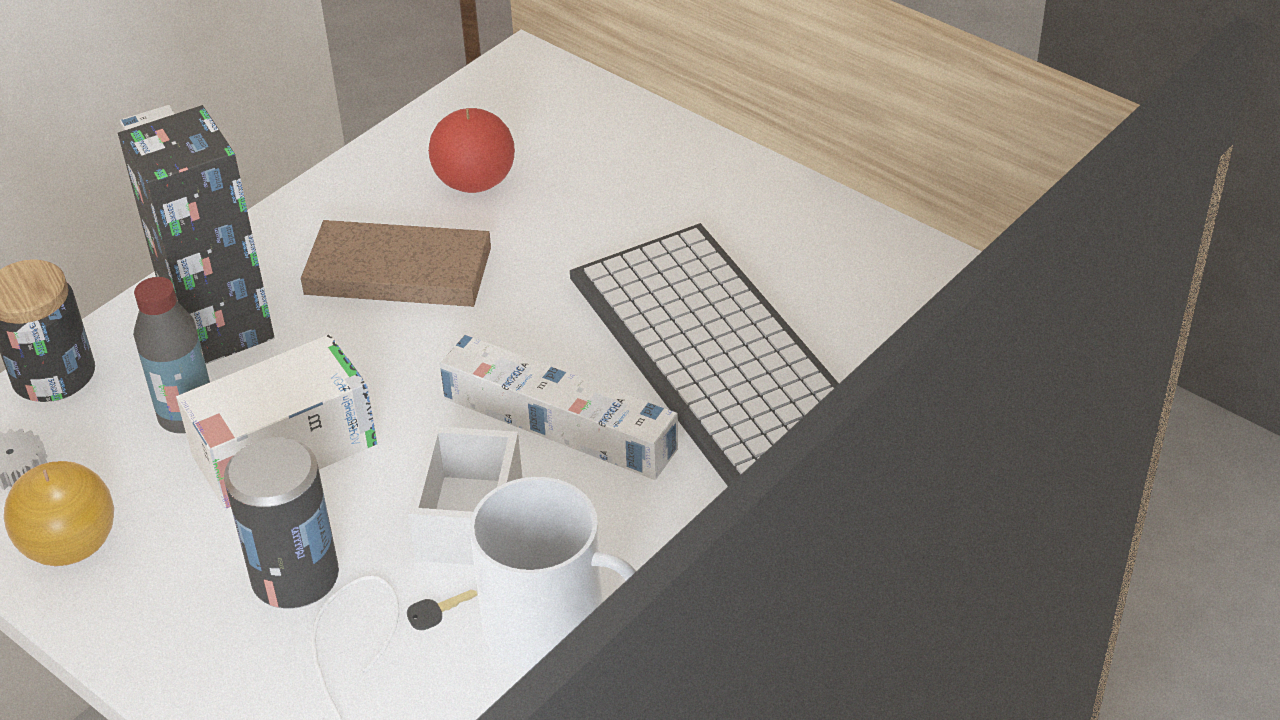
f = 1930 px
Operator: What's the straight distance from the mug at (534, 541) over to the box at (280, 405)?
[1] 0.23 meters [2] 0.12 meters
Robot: 1
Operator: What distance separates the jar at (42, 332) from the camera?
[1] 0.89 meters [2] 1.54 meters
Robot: 2
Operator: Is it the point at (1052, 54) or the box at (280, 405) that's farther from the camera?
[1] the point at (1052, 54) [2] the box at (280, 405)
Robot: 1
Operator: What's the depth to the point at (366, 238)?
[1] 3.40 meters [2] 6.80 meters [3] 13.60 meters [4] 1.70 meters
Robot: 4
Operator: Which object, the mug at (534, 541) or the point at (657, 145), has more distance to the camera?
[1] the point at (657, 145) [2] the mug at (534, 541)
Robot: 1
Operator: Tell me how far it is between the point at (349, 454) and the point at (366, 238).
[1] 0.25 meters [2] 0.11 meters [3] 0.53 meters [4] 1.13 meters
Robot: 1
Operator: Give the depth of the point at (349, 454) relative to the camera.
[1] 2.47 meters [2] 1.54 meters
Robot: 2
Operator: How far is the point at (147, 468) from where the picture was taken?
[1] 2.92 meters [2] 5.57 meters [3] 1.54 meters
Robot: 3
